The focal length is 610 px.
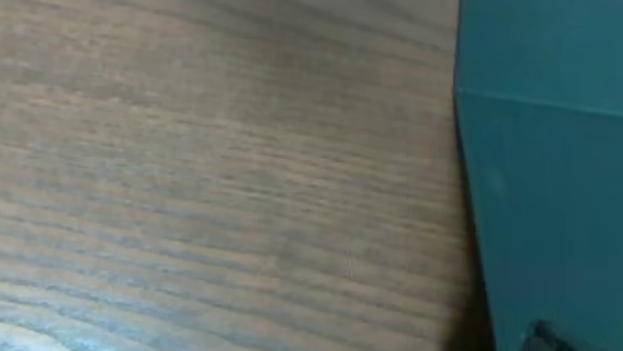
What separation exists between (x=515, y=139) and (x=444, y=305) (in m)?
0.100

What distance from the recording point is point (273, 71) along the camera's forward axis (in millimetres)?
347

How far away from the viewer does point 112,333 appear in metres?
0.313

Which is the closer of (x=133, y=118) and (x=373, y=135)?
(x=133, y=118)

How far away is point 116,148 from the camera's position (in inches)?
12.75

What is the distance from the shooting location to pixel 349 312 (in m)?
0.339

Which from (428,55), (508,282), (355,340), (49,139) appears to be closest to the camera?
(508,282)

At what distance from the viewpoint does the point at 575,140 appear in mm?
365

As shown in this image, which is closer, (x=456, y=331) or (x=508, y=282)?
(x=508, y=282)

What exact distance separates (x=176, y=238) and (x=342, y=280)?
0.307 feet

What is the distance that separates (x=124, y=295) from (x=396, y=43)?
0.692ft

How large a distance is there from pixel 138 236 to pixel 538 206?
0.209 meters

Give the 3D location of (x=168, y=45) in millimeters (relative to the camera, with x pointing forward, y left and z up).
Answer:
(336, 82, 74)

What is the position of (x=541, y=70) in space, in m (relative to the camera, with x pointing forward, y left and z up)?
(0.379, -0.136, 0.064)

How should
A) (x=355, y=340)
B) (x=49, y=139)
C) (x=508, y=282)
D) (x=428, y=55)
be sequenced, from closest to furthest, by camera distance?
(x=508, y=282) < (x=49, y=139) < (x=355, y=340) < (x=428, y=55)

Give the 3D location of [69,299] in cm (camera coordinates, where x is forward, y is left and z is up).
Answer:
(31.0, 12.8, -6.6)

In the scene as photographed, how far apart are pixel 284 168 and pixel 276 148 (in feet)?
0.040

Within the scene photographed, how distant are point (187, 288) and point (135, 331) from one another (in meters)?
0.035

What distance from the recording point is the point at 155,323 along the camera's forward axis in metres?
0.318

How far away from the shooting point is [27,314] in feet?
1.001

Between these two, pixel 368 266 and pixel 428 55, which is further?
pixel 428 55

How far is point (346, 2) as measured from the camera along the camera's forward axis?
1.182ft

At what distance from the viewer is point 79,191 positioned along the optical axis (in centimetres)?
31.8
